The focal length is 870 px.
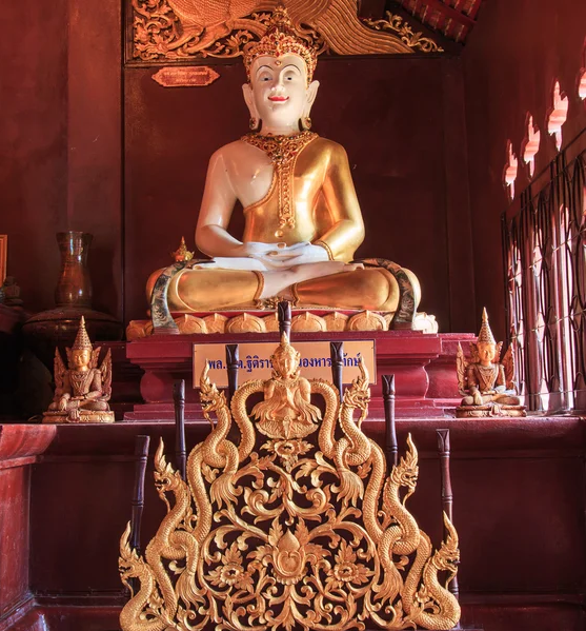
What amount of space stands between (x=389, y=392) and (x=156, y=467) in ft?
1.82

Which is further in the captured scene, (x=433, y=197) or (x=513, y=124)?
(x=433, y=197)

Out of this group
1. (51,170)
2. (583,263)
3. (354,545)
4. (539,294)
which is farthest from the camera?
(51,170)

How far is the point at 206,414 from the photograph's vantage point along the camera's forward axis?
2.00m

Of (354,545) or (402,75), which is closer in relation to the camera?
(354,545)

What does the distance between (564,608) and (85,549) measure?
135 cm

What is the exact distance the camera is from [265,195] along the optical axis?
445 centimetres

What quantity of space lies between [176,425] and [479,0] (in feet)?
11.9

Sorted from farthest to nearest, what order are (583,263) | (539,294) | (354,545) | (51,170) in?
(51,170)
(539,294)
(583,263)
(354,545)

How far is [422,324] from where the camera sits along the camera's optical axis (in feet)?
12.5

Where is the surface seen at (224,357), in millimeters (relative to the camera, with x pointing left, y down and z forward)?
(244, 150, 3125)

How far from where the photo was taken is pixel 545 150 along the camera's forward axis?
383 centimetres

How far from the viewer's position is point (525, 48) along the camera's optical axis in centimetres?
402

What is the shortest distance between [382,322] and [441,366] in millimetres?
323

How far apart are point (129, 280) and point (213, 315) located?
1.72 meters

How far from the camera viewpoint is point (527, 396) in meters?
4.19

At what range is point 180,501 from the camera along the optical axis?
1.95 metres

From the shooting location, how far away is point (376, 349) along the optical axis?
3231 millimetres

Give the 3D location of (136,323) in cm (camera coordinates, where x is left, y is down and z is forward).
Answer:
(67, 4, 375)

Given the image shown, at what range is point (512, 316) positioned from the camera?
445 cm

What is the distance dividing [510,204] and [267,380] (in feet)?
9.27

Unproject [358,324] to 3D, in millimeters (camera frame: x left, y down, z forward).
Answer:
(-260, 38, 3486)

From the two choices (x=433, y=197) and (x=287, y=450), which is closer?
(x=287, y=450)
